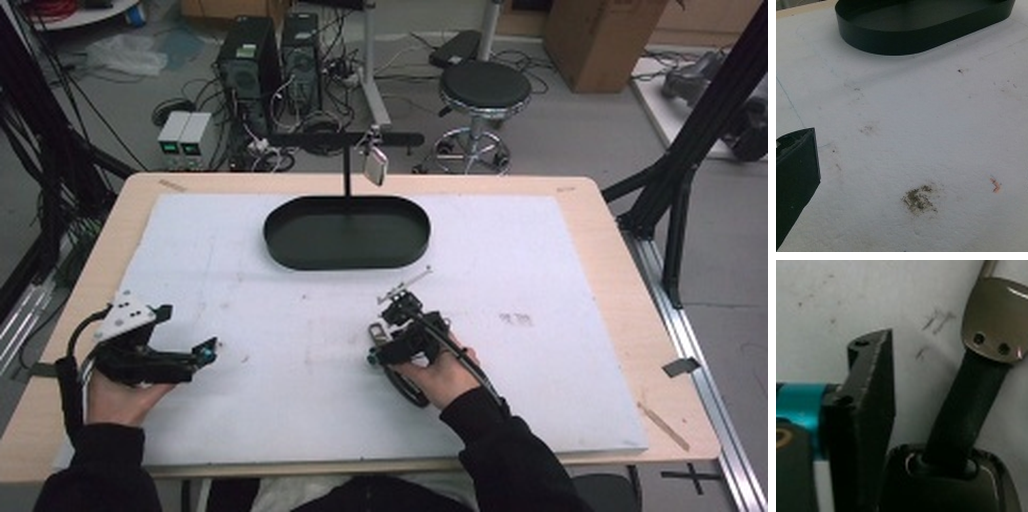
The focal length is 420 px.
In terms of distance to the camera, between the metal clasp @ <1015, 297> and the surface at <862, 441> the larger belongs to the metal clasp @ <1015, 297>.
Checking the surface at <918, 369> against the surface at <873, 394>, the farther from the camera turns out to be the surface at <918, 369>.
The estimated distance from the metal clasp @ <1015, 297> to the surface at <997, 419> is 0.032 meters.
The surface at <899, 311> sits 0.117 meters from the camera.
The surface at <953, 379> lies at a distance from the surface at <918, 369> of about 0.010 meters.
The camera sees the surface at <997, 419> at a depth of 0.109 meters.
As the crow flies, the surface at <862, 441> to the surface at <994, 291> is 0.055 meters.
